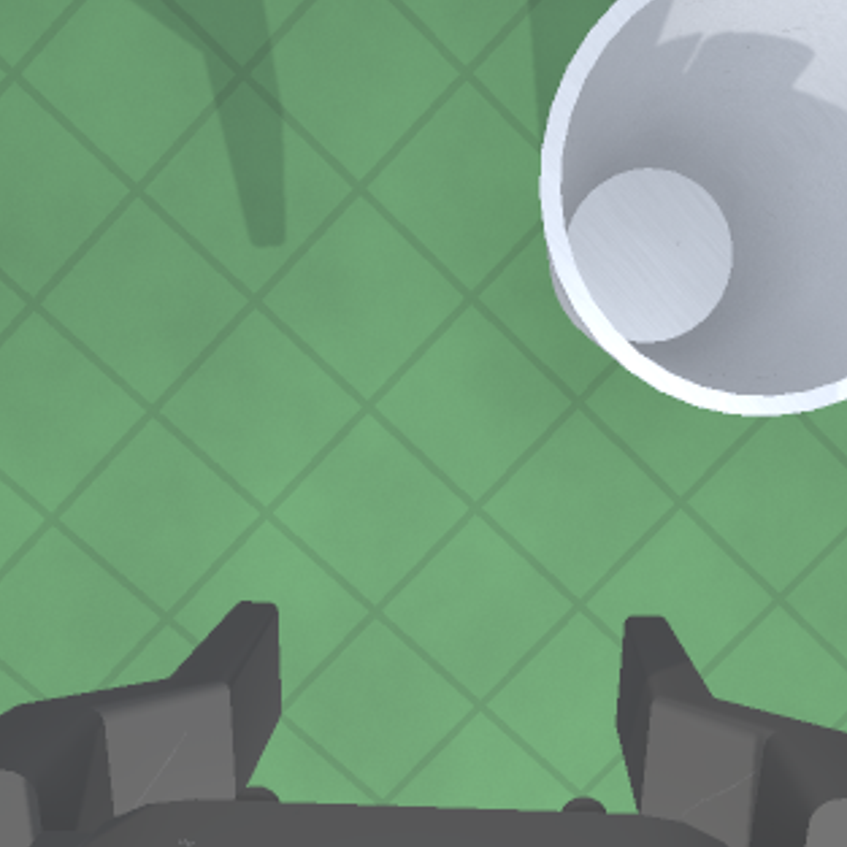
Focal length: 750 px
fingertip distance (the cup)	4.7 in.
distance from camera to the surface at (434, 550)	7.6 in.
sideways offset of the surface at (434, 550) from fingertips	Left 0.3 in.
